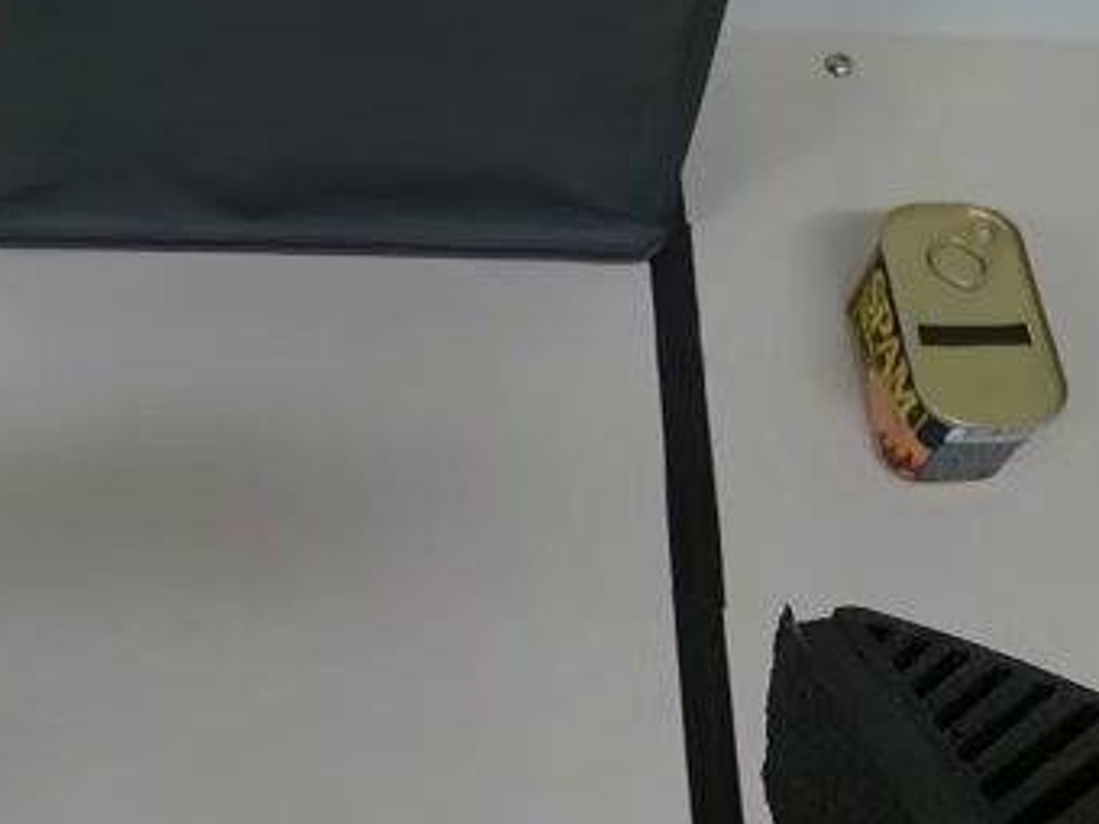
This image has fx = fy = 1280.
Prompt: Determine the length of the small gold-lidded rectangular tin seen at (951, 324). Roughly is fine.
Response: 0.11 m.

